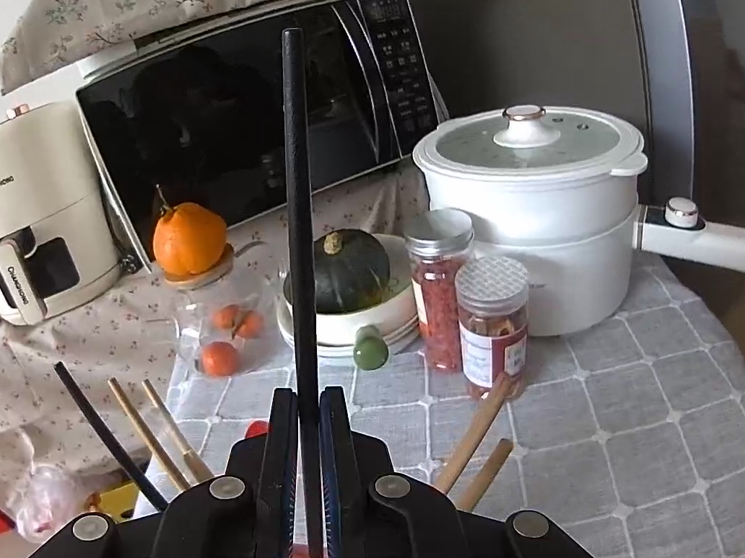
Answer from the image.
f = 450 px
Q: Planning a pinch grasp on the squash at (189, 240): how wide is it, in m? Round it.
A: 0.07
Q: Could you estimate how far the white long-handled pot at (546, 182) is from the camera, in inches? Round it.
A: 12
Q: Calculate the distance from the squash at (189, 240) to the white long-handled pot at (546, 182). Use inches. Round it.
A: 13
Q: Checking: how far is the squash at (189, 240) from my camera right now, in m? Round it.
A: 0.42
